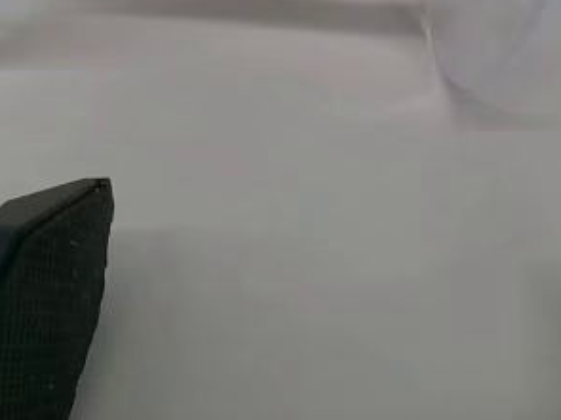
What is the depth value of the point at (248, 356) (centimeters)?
10.5cm.

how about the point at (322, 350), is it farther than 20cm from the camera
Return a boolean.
False

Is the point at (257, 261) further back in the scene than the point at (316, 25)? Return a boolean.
False

